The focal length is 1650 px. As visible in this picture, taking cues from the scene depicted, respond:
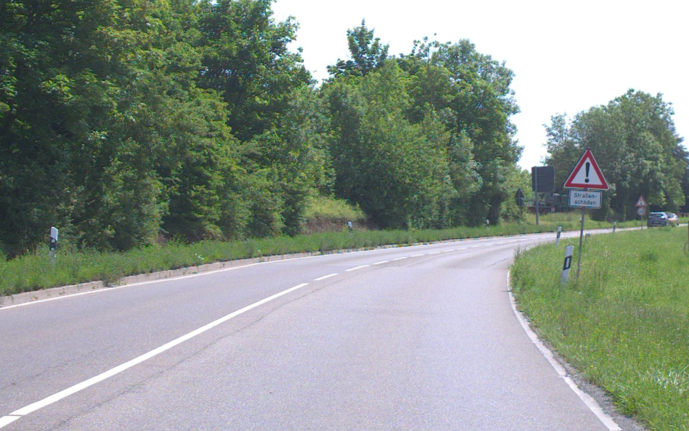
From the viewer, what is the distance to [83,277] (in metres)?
29.7

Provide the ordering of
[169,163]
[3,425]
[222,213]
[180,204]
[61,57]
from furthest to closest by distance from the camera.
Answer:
[222,213] → [169,163] → [180,204] → [61,57] → [3,425]

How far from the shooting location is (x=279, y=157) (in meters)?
74.5

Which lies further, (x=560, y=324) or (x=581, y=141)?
(x=581, y=141)

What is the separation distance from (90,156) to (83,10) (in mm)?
4265

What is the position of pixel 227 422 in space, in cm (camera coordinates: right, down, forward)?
(-82, 143, 1153)

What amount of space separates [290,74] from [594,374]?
58.6m

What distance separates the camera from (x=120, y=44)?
140 feet

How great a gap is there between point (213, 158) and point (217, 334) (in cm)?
3968

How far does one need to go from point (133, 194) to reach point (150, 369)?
32.5 m

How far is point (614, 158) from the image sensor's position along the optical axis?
101ft

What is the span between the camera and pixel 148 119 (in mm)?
48649

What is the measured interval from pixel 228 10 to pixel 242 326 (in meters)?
53.6

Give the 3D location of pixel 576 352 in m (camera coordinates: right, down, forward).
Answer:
(2.49, 1.45, 17.64)

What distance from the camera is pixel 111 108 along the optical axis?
149 feet

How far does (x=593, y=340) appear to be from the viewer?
17.9 m

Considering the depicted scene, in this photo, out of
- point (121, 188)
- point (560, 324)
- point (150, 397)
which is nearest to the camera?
point (150, 397)

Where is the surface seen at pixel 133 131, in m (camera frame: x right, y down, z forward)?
(-5.99, -2.38, 47.01)

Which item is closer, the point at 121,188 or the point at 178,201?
the point at 121,188

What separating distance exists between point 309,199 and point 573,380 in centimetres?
5598

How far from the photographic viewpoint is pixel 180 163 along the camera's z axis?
186 feet

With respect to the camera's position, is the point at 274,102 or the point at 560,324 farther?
the point at 274,102

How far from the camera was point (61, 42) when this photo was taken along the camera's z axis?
43284 millimetres
